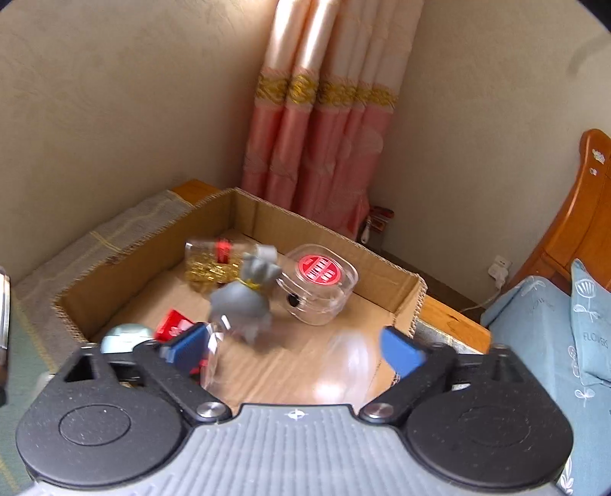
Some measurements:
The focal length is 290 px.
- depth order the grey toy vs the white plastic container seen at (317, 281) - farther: the white plastic container
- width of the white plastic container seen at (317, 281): 7 cm
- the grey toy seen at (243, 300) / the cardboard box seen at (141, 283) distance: 12 cm
